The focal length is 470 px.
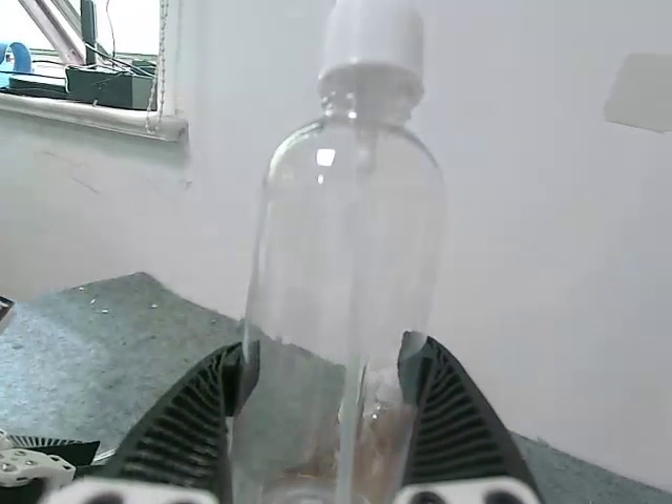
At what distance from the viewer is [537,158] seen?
0.479m

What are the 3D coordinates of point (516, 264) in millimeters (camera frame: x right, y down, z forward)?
(183, 12, 510)

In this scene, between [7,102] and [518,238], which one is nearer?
[518,238]

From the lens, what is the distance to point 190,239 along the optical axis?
761mm

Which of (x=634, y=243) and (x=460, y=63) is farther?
(x=460, y=63)

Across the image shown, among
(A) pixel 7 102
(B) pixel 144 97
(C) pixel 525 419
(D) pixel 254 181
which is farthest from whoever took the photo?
(A) pixel 7 102

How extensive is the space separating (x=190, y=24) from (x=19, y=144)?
0.549 metres

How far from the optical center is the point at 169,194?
76.6 centimetres

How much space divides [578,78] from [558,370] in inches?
11.68

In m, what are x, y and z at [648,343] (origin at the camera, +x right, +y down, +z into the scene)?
(0.293, 0.089, 0.460)

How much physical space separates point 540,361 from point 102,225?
0.771 metres

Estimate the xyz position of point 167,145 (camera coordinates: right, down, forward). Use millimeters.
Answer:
(-282, -169, 748)

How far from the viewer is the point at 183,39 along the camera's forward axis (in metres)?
0.691

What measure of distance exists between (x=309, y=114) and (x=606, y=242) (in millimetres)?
371

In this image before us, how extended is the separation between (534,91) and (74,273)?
2.957 feet

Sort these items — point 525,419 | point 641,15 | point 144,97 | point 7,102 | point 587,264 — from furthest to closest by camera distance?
point 7,102, point 144,97, point 525,419, point 587,264, point 641,15

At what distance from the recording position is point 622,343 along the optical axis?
1.550 feet

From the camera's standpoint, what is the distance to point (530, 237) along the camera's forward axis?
497mm

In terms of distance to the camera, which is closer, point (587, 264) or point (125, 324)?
point (587, 264)

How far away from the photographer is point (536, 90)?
1.533 feet

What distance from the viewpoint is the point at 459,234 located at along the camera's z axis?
535 mm

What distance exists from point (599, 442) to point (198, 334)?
514 millimetres

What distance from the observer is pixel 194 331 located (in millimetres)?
684
